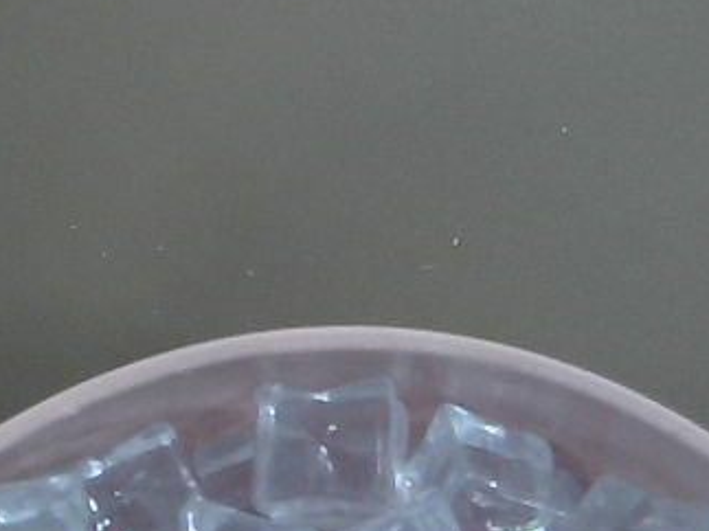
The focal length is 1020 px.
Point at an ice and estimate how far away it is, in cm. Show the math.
Pixel: (332, 448)
Opposite edges: (255, 454), (404, 454)
Apparent size = 404 - 255 = 149 px
True size ~ 2.5 cm
Distance = focal length * true size / apparent size = 1020 * 2.5 / 149 = 17.1 cm
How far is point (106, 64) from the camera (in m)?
0.268
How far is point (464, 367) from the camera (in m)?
0.178
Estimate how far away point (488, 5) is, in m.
0.276
